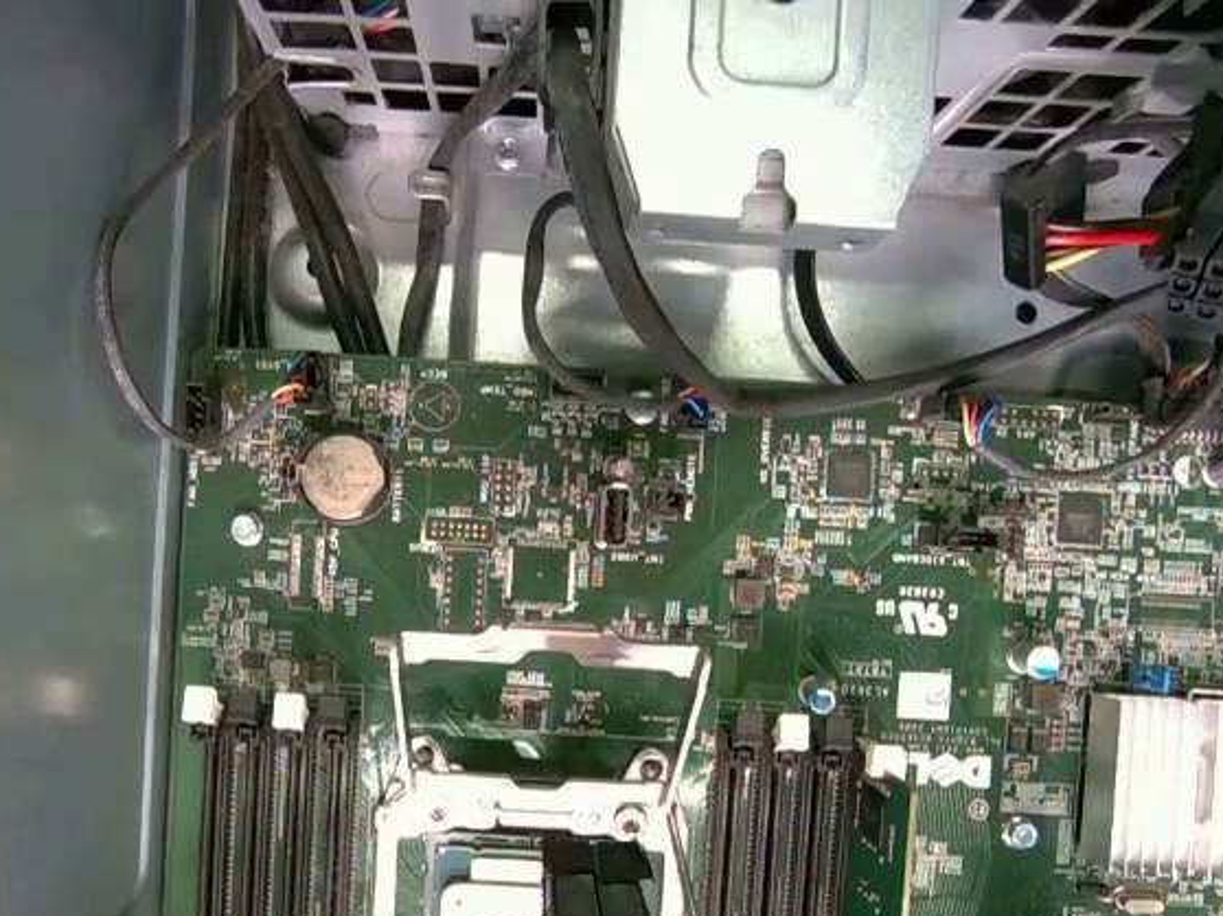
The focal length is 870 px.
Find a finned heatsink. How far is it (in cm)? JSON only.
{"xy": [1162, 776], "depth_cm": 19.9}
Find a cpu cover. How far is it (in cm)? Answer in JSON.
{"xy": [542, 645], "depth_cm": 21.0}
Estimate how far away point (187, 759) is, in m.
0.210
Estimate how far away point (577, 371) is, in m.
0.211
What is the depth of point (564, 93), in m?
0.138
